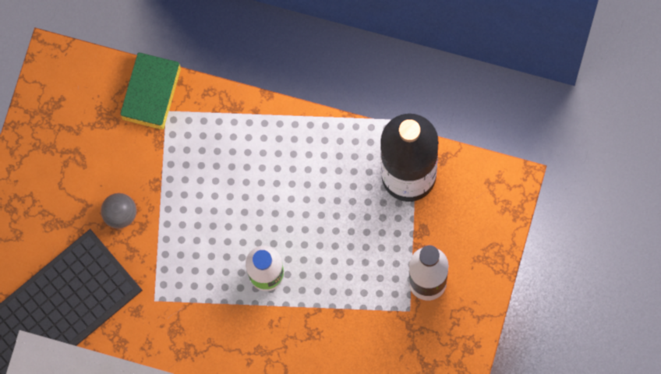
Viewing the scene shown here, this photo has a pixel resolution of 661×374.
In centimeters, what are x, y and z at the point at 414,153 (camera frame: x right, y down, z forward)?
(12.5, -5.0, 368.8)

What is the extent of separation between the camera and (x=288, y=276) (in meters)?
3.92

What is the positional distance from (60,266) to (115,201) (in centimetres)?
13.8

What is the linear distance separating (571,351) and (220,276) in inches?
35.19

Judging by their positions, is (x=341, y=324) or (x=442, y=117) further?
(x=442, y=117)

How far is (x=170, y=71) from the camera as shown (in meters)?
3.97

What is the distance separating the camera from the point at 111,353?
3.91m

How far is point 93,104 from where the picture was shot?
13.100 feet

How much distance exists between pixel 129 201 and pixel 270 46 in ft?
2.82

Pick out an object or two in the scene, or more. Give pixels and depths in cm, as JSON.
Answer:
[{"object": "sponge", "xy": [150, 90], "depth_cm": 396.1}]

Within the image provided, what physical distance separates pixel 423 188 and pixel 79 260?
1.828ft

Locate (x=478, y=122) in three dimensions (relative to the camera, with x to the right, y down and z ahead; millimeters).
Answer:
(279, -121, 4650)

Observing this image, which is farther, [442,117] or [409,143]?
[442,117]

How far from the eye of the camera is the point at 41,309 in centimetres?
391.1

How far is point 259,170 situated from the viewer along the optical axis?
3.96 meters

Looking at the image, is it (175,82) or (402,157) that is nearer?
(402,157)

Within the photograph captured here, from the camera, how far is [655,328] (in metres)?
4.56

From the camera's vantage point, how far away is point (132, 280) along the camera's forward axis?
154.19 inches
